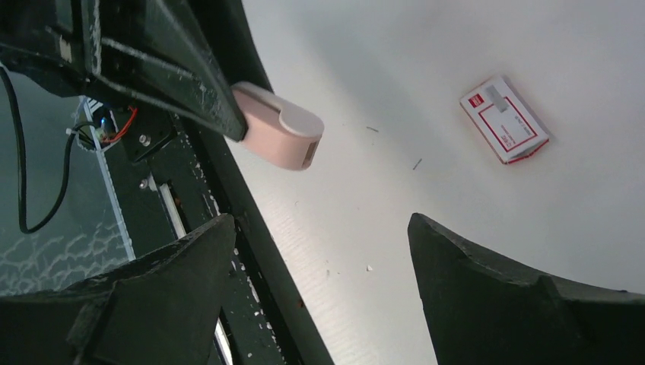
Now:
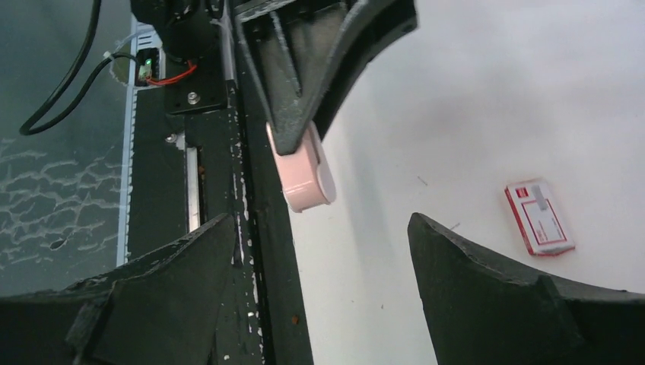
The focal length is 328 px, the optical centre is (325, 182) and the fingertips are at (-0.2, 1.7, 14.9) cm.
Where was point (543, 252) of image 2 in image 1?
[514, 157]
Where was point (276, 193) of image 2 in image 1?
[246, 195]
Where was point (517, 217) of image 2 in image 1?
[479, 129]
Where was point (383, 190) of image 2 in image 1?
[338, 155]
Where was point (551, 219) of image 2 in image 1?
[515, 117]
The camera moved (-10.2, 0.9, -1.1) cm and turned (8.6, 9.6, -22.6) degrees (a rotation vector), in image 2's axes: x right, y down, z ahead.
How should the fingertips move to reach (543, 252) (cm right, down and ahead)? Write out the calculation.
Same point in image 1: (514, 157)
Lens distortion: small
Corrected for the turn = (514, 157) rotated by (-8.6, -9.6, 22.6) degrees = (436, 265)
Disparity in x = 436 - 543 = -107 px
Pixels from centre = 436 - 325 = 111 px
Depth = (focal length · move right - pixels from centre · move ahead) / disparity = (328 · (-10.2) - 111 · (-1.1)) / (-107) = (-3345.6 - (-122.1)) / (-107) = -3223.5 / (-107) = 30.1 cm
Right of the camera ≈ 20.2 cm
Down from the camera ≈ 6.5 cm
Offset = (right, down, depth) - fingertips = (20.2, 6.5, 30.1) - (-0.2, 1.7, 14.9) = (20.4, 4.8, 15.2) cm
Would closing now pinch that exact spot? no
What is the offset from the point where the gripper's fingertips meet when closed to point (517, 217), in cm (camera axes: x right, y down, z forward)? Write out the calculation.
Same point in image 1: (479, 129)
Lens distortion: small
Corrected for the turn = (479, 129) rotated by (-8.6, -9.6, 22.6) degrees = (416, 228)
Disparity in x = 416 - 517 = -101 px
Pixels from centre = 416 - 325 = 91 px
Depth = (focal length · move right - pixels from centre · move ahead) / disparity = (328 · (-10.2) - 91 · (-1.1)) / (-101) = (-3345.6 - (-100.1)) / (-101) = -3245.5 / (-101) = 32.1 cm
Right of the camera ≈ 18.9 cm
Down from the camera ≈ 3.5 cm
Offset = (right, down, depth) - fingertips = (18.9, 3.5, 32.1) - (-0.2, 1.7, 14.9) = (19.1, 1.8, 17.2) cm
Would closing now pinch that exact spot? no
